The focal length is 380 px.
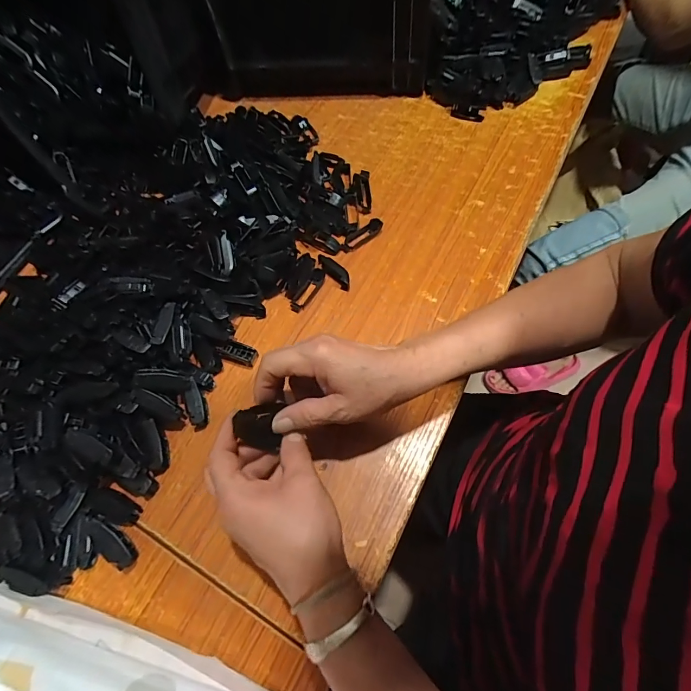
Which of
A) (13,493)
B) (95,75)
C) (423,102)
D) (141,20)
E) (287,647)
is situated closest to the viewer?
(287,647)

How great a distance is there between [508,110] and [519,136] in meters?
0.06

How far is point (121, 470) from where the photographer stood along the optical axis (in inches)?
13.19

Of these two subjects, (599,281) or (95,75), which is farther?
(95,75)

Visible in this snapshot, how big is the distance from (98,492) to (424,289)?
382 mm

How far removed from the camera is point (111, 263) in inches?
17.03

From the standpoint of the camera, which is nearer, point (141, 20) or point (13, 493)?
point (13, 493)

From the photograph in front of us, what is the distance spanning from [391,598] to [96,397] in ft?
2.42

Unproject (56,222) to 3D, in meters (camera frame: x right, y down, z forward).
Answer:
(-0.380, -0.162, 0.505)

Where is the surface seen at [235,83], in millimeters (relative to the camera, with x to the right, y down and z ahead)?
(-174, -416, 609)

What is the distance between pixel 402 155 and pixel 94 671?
619 millimetres

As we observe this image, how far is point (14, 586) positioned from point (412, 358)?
0.37 m

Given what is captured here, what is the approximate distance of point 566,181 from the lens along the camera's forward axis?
0.89 meters

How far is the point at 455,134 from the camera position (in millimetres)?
541

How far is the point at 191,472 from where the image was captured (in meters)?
0.36

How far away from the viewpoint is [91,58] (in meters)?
0.48

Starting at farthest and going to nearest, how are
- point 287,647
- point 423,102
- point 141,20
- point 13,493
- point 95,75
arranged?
1. point 423,102
2. point 95,75
3. point 141,20
4. point 13,493
5. point 287,647

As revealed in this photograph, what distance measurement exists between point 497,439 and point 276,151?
465 millimetres

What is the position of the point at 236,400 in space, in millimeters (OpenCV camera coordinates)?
(-111, 56, 392)

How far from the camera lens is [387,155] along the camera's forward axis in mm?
539

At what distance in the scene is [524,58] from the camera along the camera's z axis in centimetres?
54.8

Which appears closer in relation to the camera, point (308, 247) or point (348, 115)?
point (308, 247)

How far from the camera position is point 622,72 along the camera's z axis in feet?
2.59
